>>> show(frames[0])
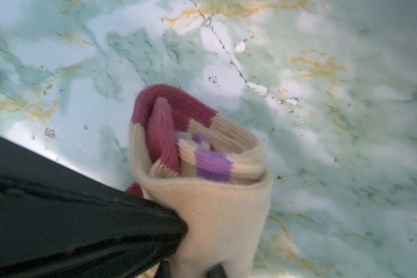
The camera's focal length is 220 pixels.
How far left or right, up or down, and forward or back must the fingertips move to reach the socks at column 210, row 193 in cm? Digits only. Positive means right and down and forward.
[0.9, -4.0, -0.1]
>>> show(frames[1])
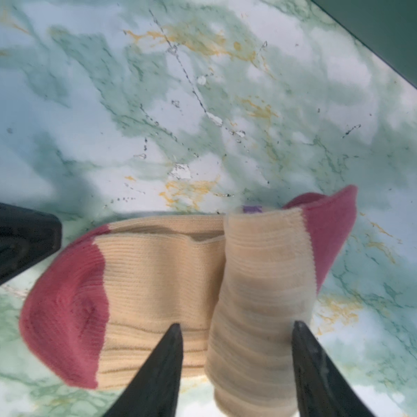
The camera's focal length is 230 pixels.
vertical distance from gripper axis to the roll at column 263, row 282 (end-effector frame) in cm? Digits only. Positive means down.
-1.6
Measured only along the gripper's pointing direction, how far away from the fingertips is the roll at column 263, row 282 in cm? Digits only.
1.2
